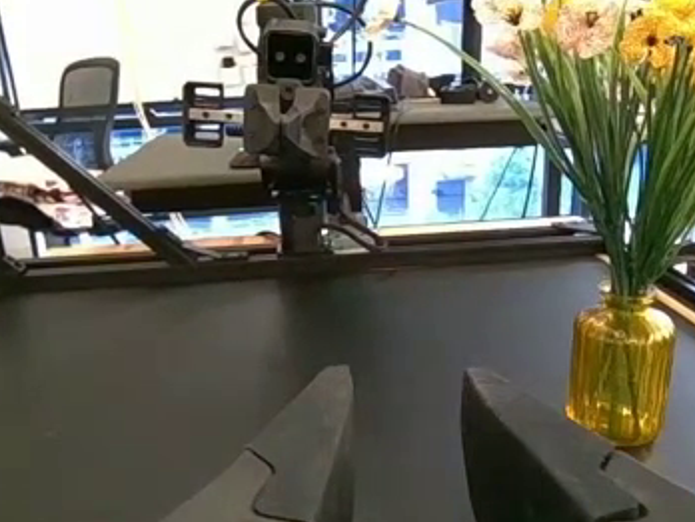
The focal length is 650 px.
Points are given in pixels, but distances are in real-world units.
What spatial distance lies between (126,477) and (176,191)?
28.56 inches

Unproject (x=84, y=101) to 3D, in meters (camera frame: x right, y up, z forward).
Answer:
(-1.178, 0.715, 2.972)

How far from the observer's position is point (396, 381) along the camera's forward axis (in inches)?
20.12

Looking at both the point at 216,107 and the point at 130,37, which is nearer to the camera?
the point at 216,107

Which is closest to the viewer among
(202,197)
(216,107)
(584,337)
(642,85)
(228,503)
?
(228,503)

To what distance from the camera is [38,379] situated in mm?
539

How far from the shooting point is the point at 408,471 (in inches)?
15.87

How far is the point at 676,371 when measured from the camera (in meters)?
0.514

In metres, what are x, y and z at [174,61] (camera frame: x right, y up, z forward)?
(-0.837, 0.967, 3.218)

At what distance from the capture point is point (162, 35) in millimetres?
3181

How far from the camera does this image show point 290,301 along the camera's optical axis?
2.255 ft

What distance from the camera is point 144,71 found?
3220mm

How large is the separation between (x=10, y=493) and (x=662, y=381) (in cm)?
40.7

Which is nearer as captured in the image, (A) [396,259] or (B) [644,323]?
(B) [644,323]

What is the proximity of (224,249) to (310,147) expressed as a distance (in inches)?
11.04

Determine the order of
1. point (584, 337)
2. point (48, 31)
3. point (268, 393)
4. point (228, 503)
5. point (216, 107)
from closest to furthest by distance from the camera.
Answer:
point (228, 503)
point (584, 337)
point (268, 393)
point (216, 107)
point (48, 31)

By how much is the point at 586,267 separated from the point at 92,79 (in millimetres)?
2763

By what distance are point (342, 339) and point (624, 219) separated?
0.290m

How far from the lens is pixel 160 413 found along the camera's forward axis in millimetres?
477

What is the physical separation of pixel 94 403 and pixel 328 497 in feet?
1.551

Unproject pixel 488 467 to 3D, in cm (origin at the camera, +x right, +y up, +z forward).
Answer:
(2.0, -2.9, 9.0)

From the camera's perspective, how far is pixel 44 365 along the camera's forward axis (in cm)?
56.4

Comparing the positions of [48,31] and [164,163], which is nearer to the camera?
[164,163]
